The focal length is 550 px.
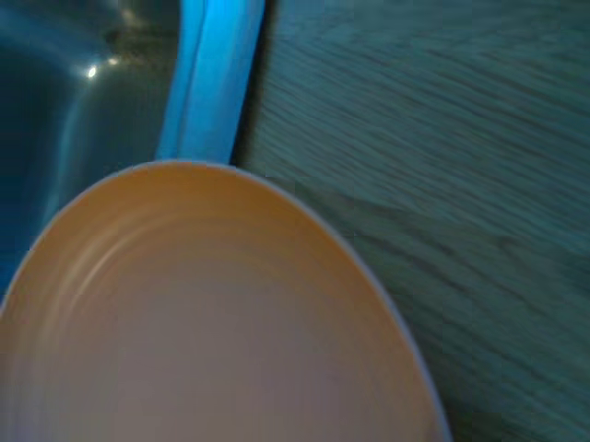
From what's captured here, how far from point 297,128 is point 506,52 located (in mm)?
80

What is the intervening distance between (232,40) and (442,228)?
0.12m

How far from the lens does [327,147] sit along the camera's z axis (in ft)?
0.68

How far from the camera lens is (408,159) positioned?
189 mm

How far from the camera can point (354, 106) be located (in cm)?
20.4

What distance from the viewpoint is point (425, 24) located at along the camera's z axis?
193mm

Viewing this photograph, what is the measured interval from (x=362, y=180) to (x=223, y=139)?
6.4 centimetres

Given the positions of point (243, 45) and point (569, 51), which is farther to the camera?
point (243, 45)

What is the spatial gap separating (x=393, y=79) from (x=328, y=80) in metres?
0.03

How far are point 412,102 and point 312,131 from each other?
41 millimetres

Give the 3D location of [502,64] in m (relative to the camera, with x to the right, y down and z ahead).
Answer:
(0.063, -0.050, 0.176)

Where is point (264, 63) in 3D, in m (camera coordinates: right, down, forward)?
(-0.016, -0.067, 0.232)

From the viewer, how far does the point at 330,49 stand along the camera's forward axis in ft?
0.70

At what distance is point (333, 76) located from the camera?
21.2 centimetres

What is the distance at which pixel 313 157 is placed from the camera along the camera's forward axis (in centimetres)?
21.1

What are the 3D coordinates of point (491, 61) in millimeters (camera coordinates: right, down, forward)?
(60, -52, 178)

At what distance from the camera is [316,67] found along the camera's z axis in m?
0.22

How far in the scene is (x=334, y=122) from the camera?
208 mm
